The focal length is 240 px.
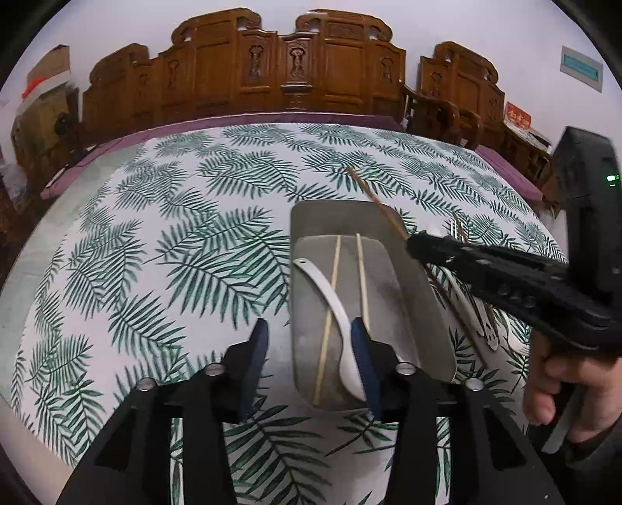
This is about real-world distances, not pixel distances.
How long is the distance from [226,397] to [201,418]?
0.014 meters

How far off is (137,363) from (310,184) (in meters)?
0.348

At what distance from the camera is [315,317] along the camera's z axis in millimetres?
222

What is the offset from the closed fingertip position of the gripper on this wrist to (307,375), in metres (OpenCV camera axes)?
(-0.002, 0.059, 0.056)

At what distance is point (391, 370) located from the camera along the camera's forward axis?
0.247 ft

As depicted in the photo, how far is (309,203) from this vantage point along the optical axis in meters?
0.254

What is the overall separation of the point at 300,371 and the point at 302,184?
28.8cm

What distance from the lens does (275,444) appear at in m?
0.147

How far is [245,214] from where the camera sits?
0.319 metres

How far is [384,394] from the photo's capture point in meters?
0.063

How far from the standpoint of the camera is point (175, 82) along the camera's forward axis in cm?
88.1

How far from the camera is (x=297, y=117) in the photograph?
3.240 feet

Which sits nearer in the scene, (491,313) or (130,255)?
(491,313)

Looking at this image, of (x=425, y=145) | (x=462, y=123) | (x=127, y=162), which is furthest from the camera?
(x=462, y=123)

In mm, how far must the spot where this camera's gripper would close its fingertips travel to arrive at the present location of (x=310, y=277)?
103

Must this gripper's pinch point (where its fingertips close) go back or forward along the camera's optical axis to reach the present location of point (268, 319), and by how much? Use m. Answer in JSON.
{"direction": "forward", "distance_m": 0.091}

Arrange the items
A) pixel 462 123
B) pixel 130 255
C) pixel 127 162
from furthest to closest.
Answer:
1. pixel 462 123
2. pixel 127 162
3. pixel 130 255

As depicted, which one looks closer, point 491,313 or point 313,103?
point 491,313

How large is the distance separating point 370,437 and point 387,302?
0.137 metres

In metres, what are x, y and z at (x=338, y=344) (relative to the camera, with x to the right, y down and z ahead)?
(0.025, 0.072, 0.206)

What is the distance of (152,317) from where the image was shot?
208mm

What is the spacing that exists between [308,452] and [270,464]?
0.031 meters

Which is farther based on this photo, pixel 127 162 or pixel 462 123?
pixel 462 123

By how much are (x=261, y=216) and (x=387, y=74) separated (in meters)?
1.260

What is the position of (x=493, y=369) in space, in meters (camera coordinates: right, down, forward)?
(0.201, 0.115, 0.186)

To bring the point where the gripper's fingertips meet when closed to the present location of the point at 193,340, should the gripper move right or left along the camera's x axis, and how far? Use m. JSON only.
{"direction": "left", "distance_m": 0.111}

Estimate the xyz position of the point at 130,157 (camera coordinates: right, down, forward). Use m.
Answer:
(-0.504, -0.300, 0.479)
